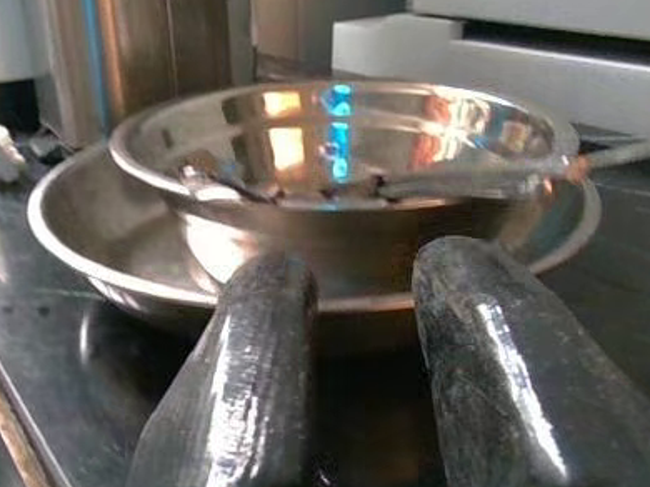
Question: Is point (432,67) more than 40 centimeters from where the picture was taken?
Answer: yes

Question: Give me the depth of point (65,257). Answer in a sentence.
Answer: Point (65,257) has a depth from the camera of 17 centimeters.

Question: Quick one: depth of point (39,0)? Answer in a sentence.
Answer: Measured from the camera, point (39,0) is 31 centimeters away.

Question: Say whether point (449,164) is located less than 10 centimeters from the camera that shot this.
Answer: no

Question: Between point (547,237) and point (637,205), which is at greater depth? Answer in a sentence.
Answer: Of point (547,237) and point (637,205), the more remote from the camera is point (637,205).

